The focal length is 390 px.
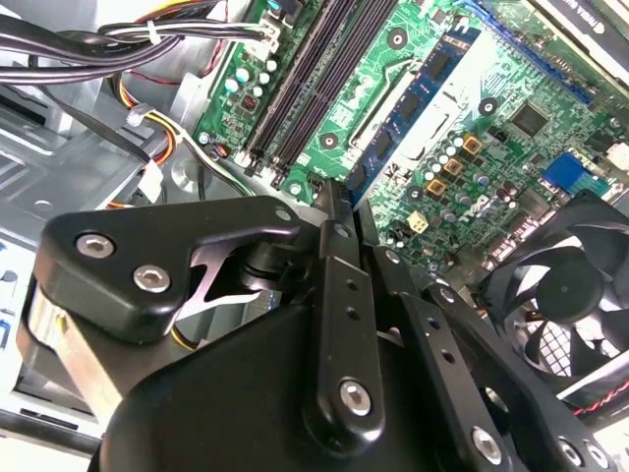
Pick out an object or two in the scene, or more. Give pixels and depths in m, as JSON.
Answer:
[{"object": "motherboard", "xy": [471, 147], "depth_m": 0.261}, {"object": "black fan", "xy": [565, 295], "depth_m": 0.208}]

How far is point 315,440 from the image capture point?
0.06 meters

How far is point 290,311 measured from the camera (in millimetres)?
88

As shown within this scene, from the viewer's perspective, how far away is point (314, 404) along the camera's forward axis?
6.3cm

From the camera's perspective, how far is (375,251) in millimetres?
127

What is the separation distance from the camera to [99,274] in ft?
0.23

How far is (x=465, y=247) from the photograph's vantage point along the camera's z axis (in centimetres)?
31.1

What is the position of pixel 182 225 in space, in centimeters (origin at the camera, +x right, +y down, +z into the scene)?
(-3.1, -0.2, 9.1)

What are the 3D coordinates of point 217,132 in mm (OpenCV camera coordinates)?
(-65, -68, 263)

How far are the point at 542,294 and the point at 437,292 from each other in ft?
0.45

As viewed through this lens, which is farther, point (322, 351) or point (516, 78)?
point (516, 78)

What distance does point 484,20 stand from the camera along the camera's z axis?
217 millimetres

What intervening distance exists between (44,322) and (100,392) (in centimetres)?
2.1

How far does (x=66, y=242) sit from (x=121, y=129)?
0.19 metres

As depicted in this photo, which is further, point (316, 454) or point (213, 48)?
point (213, 48)

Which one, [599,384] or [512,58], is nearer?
[599,384]

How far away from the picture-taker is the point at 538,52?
0.708 feet

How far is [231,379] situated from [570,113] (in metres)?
0.28
